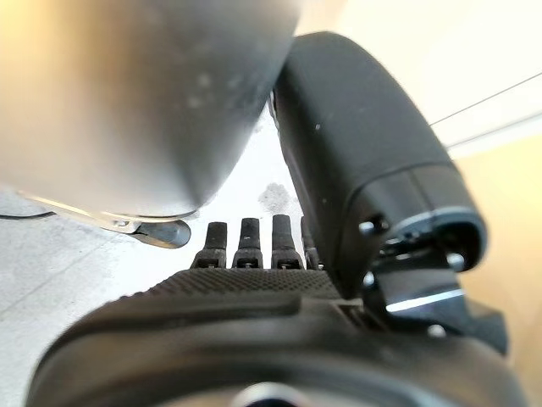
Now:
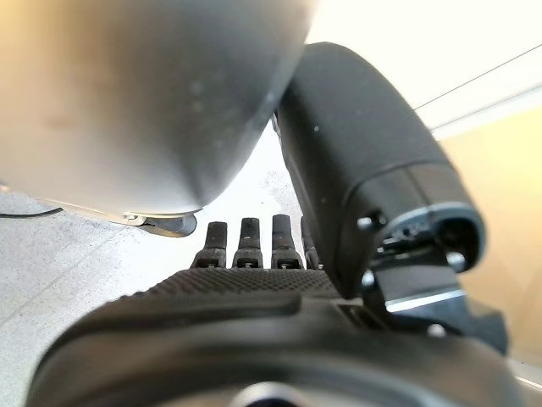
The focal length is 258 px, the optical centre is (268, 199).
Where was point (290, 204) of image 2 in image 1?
hidden
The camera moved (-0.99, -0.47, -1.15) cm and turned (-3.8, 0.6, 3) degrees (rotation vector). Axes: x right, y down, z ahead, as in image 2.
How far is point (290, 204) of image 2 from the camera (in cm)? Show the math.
Match in image 1: hidden, so can't triangulate
Depth by eye ~ 60.8 cm
